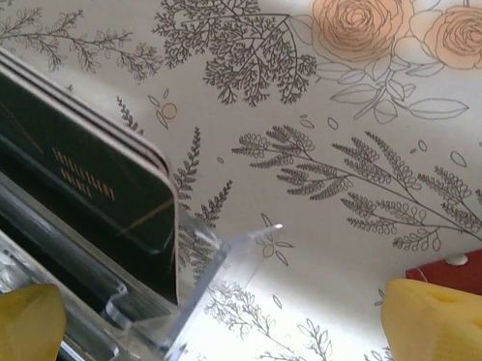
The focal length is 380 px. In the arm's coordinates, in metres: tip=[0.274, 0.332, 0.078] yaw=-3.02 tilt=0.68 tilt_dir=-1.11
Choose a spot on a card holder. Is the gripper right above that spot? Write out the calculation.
Card holder: at (477, 272)
Where the gripper would land: (262, 271)
Offset right in the image ~ 0.077 m
Offset up in the image ~ 0.001 m
Image right, in the arm's axes = (cos(yaw), sin(yaw)) = (cos(-3.02), sin(-3.02)) = (-0.993, -0.121)
Image up, in the arm's axes = (-sin(yaw), cos(yaw)) = (0.121, -0.993)
Move = offset right * image right + offset up * image up = 0.077 * (-0.993, -0.121) + 0.001 * (0.121, -0.993) = (-0.076, -0.010) m
New position = tip + move = (0.274, 0.332) + (-0.076, -0.010) = (0.198, 0.322) m
Length of the move = sqrt((-0.076)**2 + (-0.010)**2) = 0.077 m
Lined up (within 0.02 m)? 0.077 >= 0.02, so no
